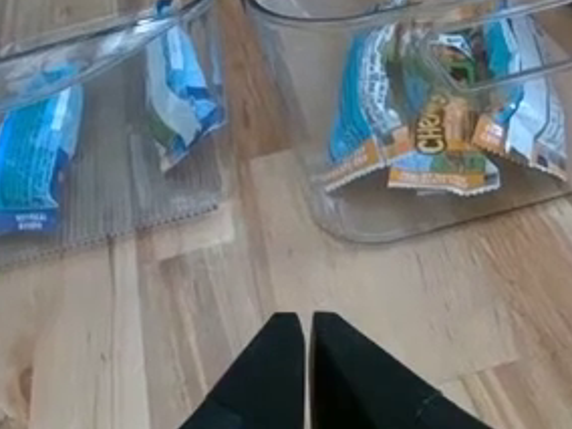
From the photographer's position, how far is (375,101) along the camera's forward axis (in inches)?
8.71

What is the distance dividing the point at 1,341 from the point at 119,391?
62 mm

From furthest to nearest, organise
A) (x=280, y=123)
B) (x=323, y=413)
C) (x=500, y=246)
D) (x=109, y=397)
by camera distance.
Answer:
1. (x=280, y=123)
2. (x=500, y=246)
3. (x=109, y=397)
4. (x=323, y=413)

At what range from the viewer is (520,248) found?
0.830 feet

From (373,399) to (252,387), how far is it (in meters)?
0.014

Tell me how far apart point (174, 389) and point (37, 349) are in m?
0.062

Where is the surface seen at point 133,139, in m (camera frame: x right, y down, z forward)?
(-0.062, -0.030, 0.261)

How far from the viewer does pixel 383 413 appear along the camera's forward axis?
0.070 meters

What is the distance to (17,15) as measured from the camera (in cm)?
46.9

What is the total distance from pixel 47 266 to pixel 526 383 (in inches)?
7.74

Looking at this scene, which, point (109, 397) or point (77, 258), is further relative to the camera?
point (77, 258)

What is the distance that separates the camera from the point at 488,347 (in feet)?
0.736

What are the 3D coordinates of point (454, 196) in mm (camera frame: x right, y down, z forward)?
(66, -7, 267)

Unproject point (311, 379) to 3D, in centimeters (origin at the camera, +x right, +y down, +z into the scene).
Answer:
(0.3, 2.2, 8.8)

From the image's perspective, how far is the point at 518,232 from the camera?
0.259 meters

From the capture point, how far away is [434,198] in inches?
10.52

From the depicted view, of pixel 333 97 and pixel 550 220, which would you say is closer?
pixel 333 97

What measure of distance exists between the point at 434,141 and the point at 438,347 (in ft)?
0.252

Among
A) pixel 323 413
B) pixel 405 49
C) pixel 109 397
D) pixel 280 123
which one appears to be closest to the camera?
pixel 323 413

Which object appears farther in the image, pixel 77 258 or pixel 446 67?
pixel 77 258

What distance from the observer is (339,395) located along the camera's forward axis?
79mm

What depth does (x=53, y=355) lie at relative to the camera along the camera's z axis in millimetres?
246

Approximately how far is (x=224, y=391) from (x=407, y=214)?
0.200m
